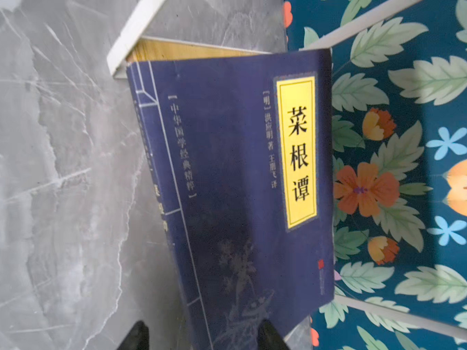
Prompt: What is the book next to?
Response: The book is next to a teal surface with a floral pattern.

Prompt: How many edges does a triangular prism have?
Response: A triangular prism has nine edges.

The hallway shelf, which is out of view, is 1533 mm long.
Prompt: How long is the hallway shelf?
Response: The hallway shelf is 1533 mm long.

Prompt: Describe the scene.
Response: A navy book with a yellow title panel and Chinese characters stands in front of a grey marbled surface. Beside it is a teal floral pattern with pale leaves and orange and light blue flowers. Two dark, blurry gripper tips show at the bottom edge.

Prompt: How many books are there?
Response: One book.

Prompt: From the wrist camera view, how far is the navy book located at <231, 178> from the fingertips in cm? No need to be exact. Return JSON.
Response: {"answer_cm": 8}

